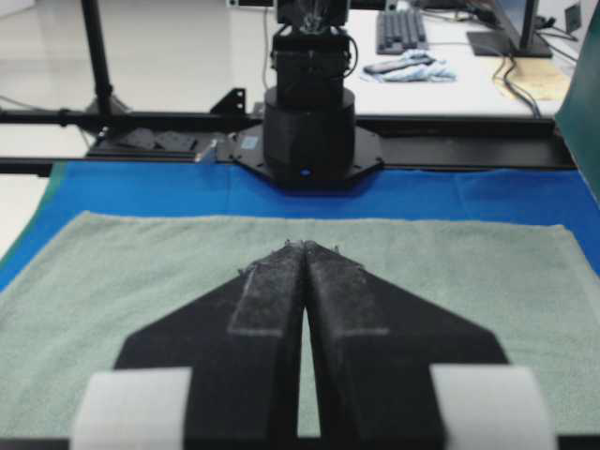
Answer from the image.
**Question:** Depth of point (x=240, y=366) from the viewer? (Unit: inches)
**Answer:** From where the picture was taken, point (x=240, y=366) is about 3.2 inches away.

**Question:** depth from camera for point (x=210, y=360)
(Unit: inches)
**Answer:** In this image, the depth of point (x=210, y=360) is roughly 3.2 inches.

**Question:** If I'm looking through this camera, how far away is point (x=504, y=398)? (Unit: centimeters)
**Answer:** Point (x=504, y=398) appears at a camera distance of 7.7 centimeters.

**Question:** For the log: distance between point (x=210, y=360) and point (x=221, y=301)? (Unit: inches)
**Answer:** Between point (x=210, y=360) and point (x=221, y=301), the distance is 0.9 inches.

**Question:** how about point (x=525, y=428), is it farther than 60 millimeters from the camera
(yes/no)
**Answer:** yes

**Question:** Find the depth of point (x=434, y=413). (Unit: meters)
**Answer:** The camera is separated from point (x=434, y=413) by 0.077 meters.

